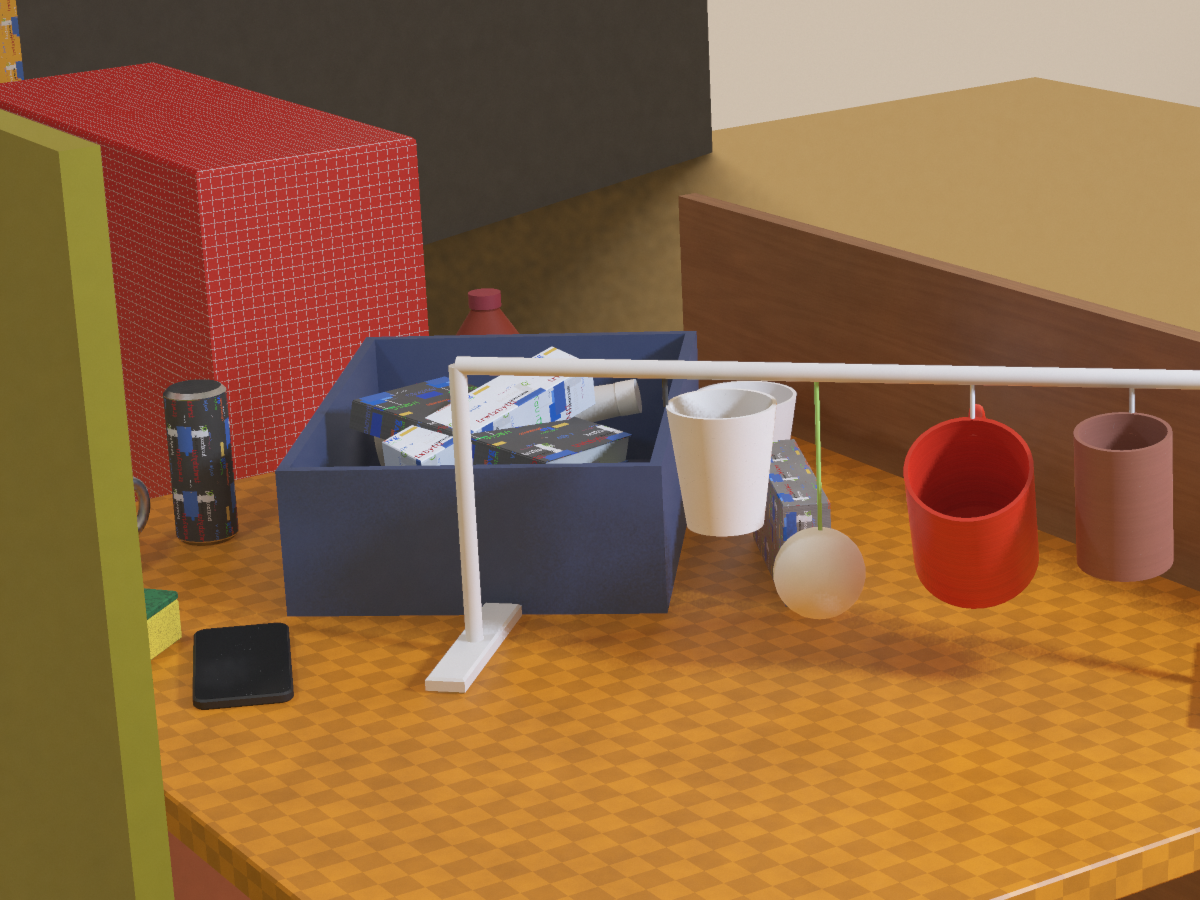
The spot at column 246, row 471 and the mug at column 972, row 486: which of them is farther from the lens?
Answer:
the spot at column 246, row 471
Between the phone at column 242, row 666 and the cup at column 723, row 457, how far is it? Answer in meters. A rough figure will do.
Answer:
0.4 m
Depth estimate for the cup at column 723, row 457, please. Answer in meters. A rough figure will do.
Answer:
2.0 m
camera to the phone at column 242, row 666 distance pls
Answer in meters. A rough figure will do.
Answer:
2.1 m
